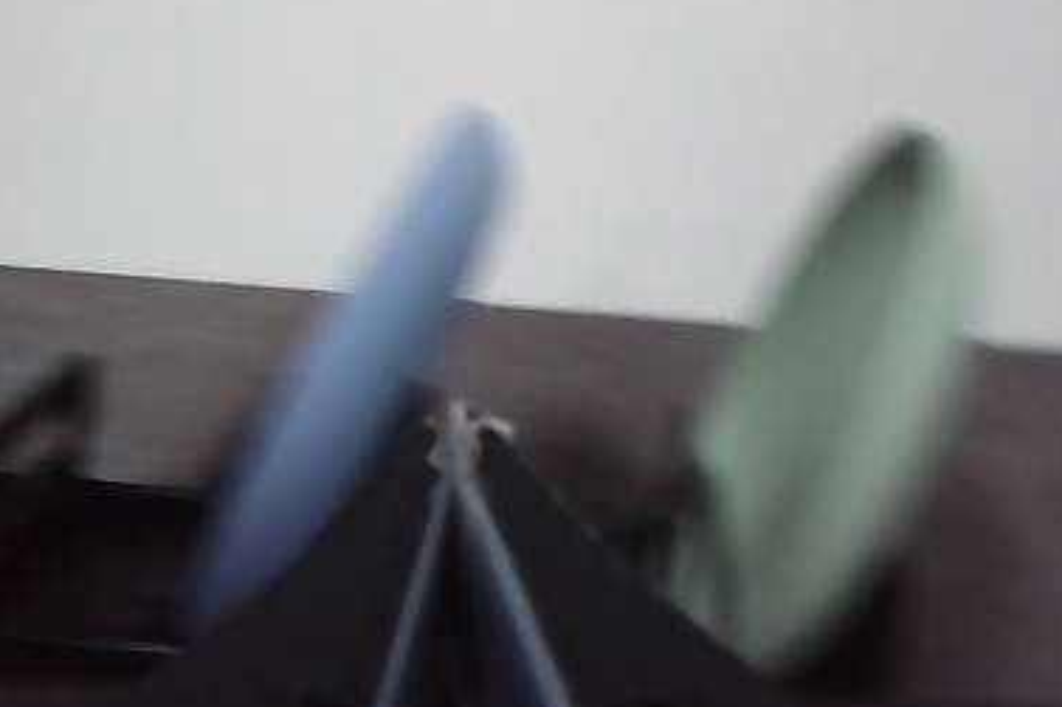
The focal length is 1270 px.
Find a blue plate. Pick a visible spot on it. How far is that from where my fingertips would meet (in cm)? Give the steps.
Where the fingertips would meet: pixel (466, 449), depth ≈ 13.4 cm
Blue plate: pixel (347, 378), depth ≈ 35.0 cm
Forward = object depth - fingertip depth = 35.0 - 13.4 = 21.6 cm
Right of the fingertips ≈ -3.3 cm
Down from the fingertips ≈ 2.2 cm
Straight-line distance = sqrt(forward^2 + right^2 + down^2) = sqrt(21.6^2 + (-3.3)^2 + 2.2^2) = 22.0 cm
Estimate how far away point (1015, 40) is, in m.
0.722
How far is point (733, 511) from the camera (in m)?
0.456
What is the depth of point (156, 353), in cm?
69.6
